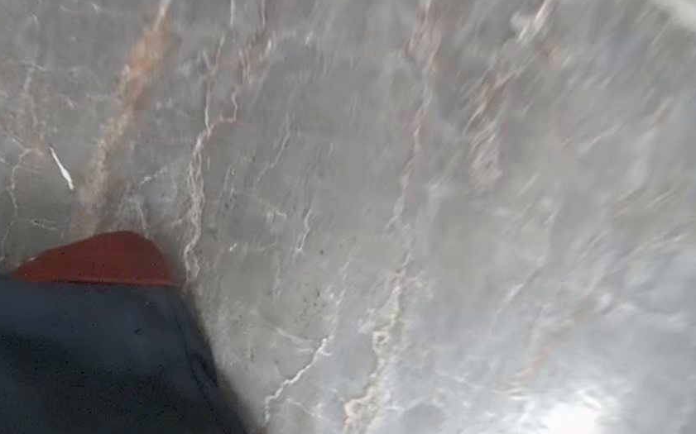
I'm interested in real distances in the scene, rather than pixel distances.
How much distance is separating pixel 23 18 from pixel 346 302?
0.15m

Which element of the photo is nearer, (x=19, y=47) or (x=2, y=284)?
(x=2, y=284)

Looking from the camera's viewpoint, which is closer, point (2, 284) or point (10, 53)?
point (2, 284)

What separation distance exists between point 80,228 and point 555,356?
0.534 ft

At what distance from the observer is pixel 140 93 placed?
0.19 m

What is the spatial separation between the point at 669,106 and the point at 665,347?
0.07 metres

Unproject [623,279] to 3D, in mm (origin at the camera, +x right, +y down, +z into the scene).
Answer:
(83, 19, 183)

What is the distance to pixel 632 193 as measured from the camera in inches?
7.27

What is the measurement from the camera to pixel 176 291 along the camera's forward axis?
181 mm

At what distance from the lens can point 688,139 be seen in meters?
0.18

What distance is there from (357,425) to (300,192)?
0.07 meters

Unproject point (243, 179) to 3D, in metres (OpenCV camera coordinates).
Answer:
(-0.036, -0.011, 0.185)

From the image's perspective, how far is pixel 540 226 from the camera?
18.4cm

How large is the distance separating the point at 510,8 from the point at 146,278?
14.2 cm

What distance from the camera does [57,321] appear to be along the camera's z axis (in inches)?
6.59

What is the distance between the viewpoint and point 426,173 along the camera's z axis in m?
0.18

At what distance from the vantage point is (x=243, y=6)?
0.614 ft

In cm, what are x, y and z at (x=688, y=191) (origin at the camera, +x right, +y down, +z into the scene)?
(10.1, -0.6, 18.5)

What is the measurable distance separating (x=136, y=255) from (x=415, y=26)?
116mm

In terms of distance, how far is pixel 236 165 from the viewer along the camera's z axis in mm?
185
